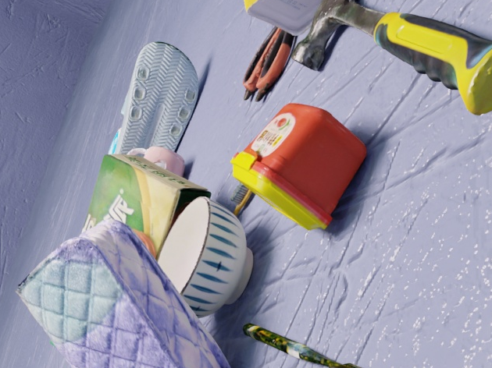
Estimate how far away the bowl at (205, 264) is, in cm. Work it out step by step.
Opposite edges: (179, 214), (239, 297)
Real size: about 9.7 cm
Apparent size = sqrt((239 - 179)^2 + (297 - 214)^2) = 102 px
Focal length: about 720 px
Depth = focal length * real size / apparent size = 720 * 9.7 / 102 = 68.5 cm
